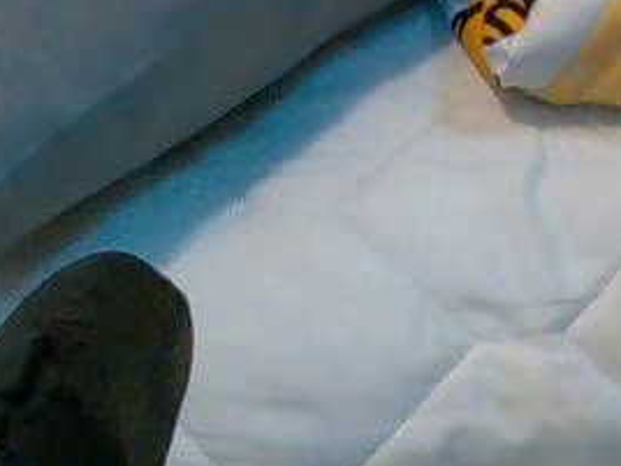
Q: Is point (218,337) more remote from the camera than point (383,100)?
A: No
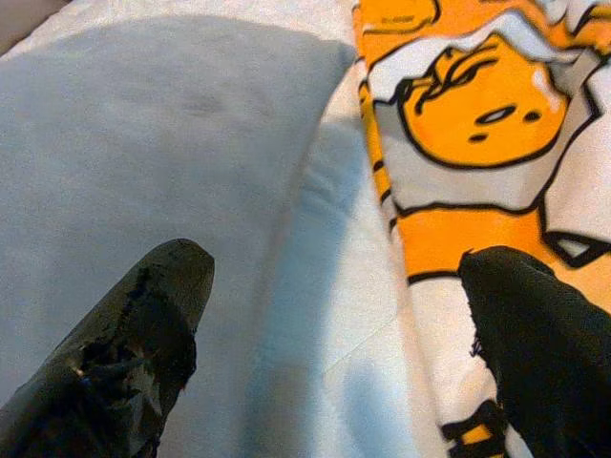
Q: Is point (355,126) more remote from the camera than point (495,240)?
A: Yes
